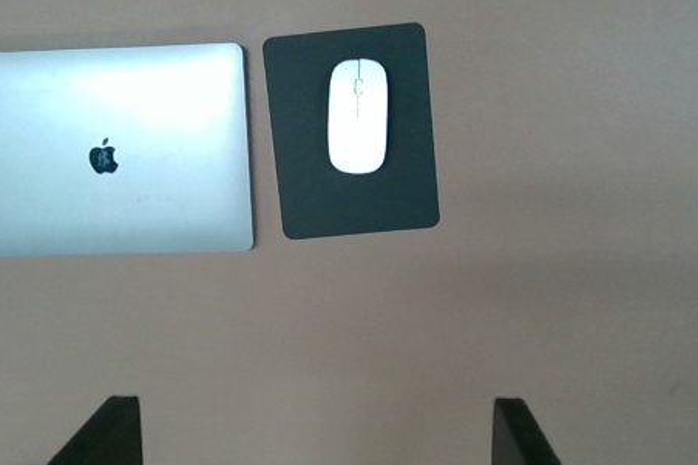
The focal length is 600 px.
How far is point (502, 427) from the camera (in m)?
0.141
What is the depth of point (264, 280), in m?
0.638
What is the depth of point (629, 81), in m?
0.603
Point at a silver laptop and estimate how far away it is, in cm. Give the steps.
Pixel: (96, 150)
Endpoints: (97, 50), (105, 252)
Size in pixels = sqrt((105 - 97)^2 + (252 - 50)^2) = 202 px
Real size ≈ 20.8 cm
Distance = focal length * real size / size in pixels = 600 * 20.8 / 202 = 61.8 cm
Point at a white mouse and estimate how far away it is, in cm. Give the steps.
Pixel: (357, 87)
Endpoints: (357, 59), (357, 173)
Size in pixels = 173 - 59 = 114 px
Real size ≈ 11.3 cm
Distance = focal length * real size / size in pixels = 600 * 11.3 / 114 = 59.5 cm
